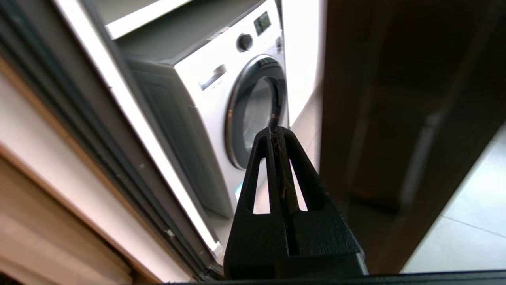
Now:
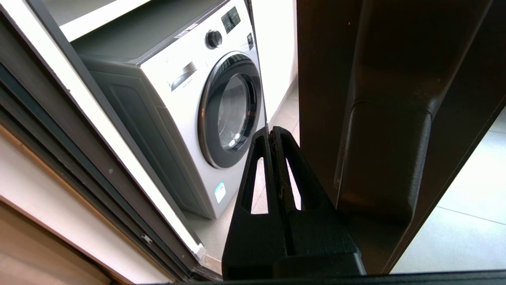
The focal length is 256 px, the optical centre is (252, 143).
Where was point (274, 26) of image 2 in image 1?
[302, 30]
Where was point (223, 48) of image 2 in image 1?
[252, 51]
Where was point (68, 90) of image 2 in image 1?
[111, 87]
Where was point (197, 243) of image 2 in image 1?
[215, 241]
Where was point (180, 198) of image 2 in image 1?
[201, 196]
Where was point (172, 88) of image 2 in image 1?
[202, 89]
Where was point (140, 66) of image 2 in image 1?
[174, 66]
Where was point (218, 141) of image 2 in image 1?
[242, 142]
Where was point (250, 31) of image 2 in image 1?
[279, 35]
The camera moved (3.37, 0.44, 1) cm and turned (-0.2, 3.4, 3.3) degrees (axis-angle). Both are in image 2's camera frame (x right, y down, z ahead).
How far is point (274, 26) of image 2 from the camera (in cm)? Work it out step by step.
Match in image 1: (302, 30)
Lens distortion: small
With the camera's turn undone = (302, 30) rotated by (0.2, -3.4, -3.3) degrees = (280, 28)
Parallax in x = 280 − 274 = 6 px, too small to triangulate
Depth by eye ≈ 135.9 cm
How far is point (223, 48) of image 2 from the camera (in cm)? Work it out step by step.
Match in image 1: (252, 51)
Lens distortion: small
With the camera's turn undone = (252, 51) rotated by (0.2, -3.4, -3.3) degrees = (231, 50)
Parallax in x = 231 − 223 = 8 px, too small to triangulate
Depth by eye ≈ 92.8 cm
